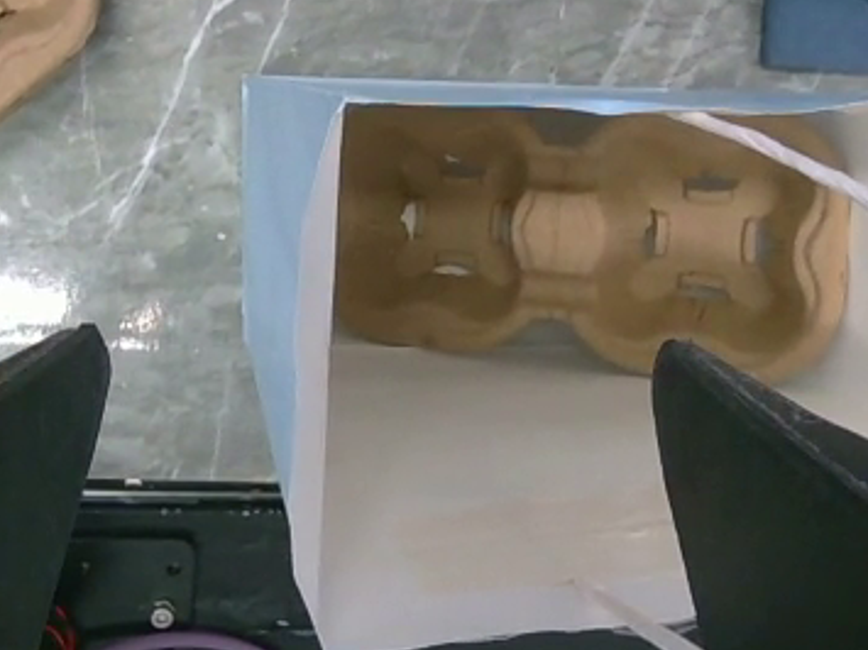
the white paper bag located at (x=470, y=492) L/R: right
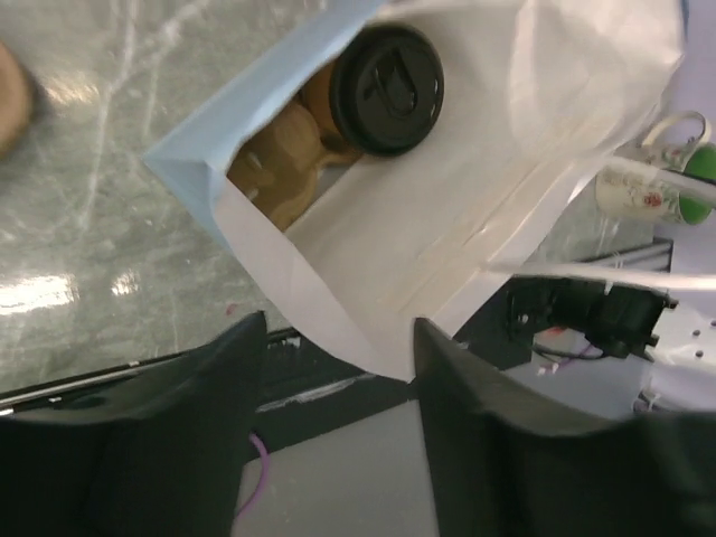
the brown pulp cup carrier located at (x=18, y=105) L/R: left
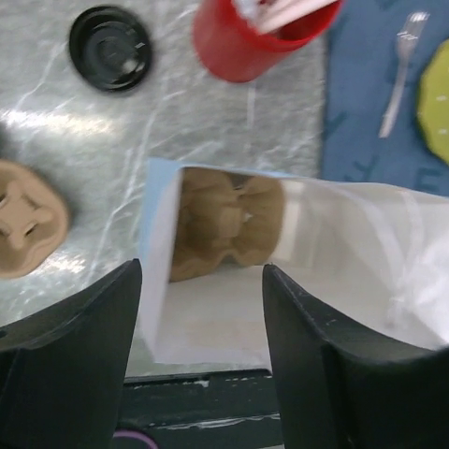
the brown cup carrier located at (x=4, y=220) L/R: left
